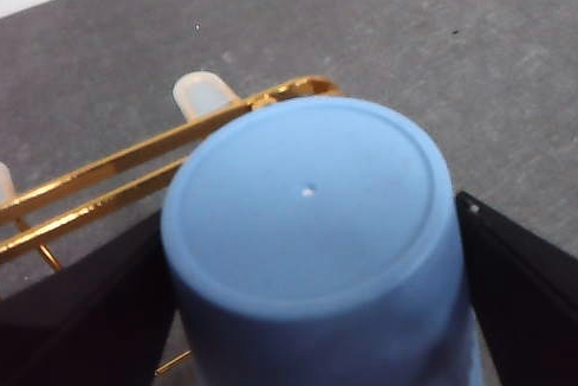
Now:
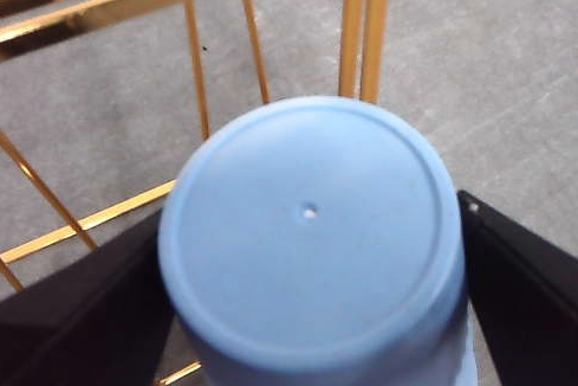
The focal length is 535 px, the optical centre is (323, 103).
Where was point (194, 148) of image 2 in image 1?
hidden
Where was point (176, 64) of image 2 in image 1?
hidden
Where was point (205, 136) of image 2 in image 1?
hidden
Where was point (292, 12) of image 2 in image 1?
hidden
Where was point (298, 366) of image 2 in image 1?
moved
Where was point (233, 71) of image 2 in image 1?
hidden
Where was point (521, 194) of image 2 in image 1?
hidden
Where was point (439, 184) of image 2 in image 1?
moved
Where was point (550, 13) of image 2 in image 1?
[520, 98]
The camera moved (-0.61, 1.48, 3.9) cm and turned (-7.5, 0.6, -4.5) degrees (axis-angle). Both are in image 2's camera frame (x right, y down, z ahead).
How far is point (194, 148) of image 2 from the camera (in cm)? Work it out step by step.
In image 1: hidden, so can't triangulate
Estimated depth ~ 28.6 cm
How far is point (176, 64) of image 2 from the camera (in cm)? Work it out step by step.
In image 1: hidden, so can't triangulate
Estimated depth ~ 32.4 cm
